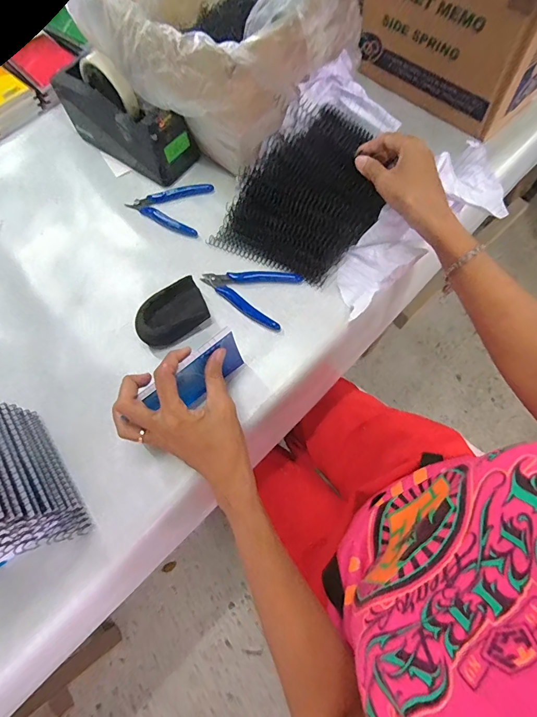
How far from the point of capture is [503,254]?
4.202ft

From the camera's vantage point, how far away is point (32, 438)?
1.294ft

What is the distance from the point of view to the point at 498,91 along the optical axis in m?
0.491

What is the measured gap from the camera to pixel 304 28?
1.383 feet

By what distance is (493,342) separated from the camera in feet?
1.302

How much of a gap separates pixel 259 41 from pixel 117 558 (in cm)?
54.0

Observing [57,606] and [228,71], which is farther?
[228,71]

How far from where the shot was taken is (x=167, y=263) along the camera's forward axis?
50.5 cm

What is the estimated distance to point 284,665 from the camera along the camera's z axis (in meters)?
0.320

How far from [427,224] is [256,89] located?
241 mm

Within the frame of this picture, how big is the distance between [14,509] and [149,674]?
94.0 centimetres

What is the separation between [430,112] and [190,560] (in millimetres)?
1125

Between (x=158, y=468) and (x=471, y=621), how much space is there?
29.9 cm

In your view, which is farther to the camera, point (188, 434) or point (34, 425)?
point (34, 425)

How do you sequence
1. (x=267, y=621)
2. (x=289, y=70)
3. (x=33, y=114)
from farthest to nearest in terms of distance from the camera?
(x=33, y=114) > (x=289, y=70) > (x=267, y=621)

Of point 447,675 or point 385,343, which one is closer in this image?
point 447,675

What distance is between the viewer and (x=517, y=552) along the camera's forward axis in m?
0.221

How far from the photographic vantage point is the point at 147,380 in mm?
369

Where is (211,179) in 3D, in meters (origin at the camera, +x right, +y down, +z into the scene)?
(-0.081, -0.253, 0.547)

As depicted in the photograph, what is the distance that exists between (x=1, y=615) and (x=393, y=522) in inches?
15.01

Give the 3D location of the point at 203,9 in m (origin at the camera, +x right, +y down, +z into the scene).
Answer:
(-0.093, -0.499, 0.552)

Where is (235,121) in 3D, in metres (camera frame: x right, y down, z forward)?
(-0.039, -0.282, 0.461)

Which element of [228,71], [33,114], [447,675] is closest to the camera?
[447,675]
